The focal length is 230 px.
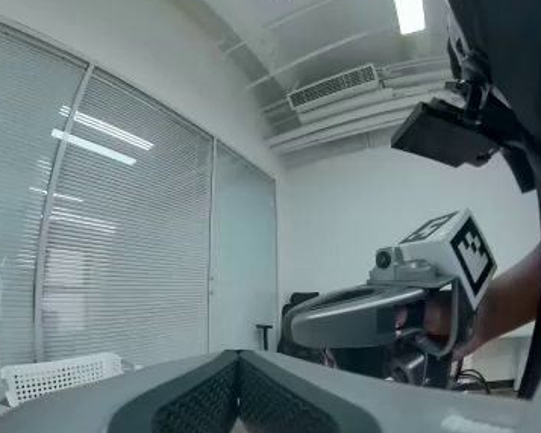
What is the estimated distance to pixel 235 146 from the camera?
216.2 cm

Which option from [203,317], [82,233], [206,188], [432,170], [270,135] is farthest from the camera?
[270,135]

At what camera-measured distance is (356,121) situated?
227.2 cm

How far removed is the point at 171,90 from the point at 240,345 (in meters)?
2.166

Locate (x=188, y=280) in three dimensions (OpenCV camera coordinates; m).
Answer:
(-0.548, 0.431, 1.429)

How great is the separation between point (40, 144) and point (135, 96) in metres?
0.713

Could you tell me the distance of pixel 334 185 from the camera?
103.75 inches

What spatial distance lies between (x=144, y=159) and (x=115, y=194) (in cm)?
31.4

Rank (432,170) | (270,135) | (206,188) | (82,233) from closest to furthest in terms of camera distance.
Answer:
1. (82,233)
2. (206,188)
3. (432,170)
4. (270,135)

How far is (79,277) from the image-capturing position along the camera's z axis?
85.5cm

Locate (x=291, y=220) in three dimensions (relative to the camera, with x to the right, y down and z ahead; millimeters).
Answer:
(254, 43, 2735)

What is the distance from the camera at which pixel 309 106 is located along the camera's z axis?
2.270 m

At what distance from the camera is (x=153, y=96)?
1387 millimetres

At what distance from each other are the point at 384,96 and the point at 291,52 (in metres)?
1.058

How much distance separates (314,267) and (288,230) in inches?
20.76

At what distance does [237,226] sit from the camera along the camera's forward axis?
199.0 centimetres

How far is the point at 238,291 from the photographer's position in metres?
1.849

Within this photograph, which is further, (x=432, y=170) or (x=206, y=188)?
(x=432, y=170)

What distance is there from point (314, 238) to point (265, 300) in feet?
2.902

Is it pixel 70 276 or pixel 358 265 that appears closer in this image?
pixel 70 276

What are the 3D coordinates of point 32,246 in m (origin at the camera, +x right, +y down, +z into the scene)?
(-1.045, 0.104, 0.697)

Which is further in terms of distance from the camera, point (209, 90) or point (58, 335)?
point (209, 90)

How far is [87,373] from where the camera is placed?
47.7 cm
